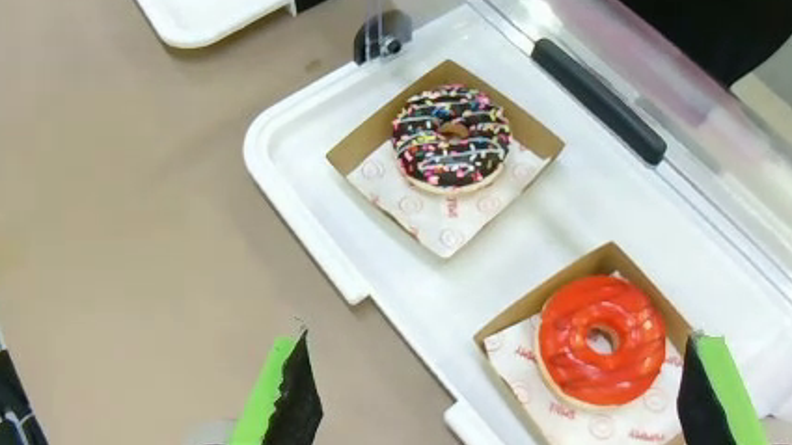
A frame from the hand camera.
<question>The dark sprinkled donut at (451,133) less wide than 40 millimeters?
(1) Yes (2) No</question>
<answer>2</answer>
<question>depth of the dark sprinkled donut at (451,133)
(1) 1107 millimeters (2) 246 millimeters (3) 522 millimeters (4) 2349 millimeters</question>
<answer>3</answer>
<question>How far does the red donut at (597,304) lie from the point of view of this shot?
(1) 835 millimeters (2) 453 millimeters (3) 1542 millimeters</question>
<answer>2</answer>
